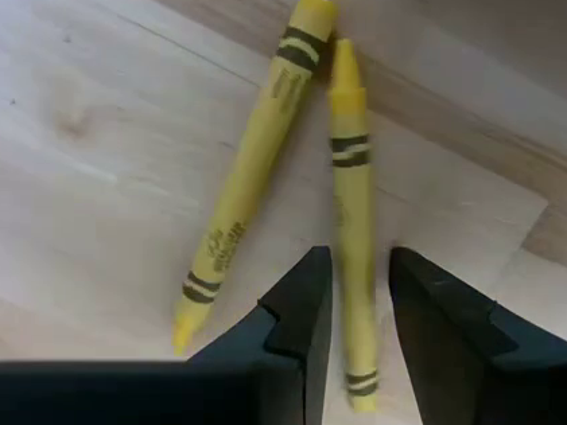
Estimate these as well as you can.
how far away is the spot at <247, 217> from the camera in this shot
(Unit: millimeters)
106mm
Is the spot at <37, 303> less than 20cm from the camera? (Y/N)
Y
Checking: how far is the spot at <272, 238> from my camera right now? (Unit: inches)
4.4in
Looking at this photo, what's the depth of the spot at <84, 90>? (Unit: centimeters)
10.6cm
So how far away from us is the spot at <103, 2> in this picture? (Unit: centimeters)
9.9cm
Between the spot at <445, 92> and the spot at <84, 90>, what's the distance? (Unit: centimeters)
8.3cm
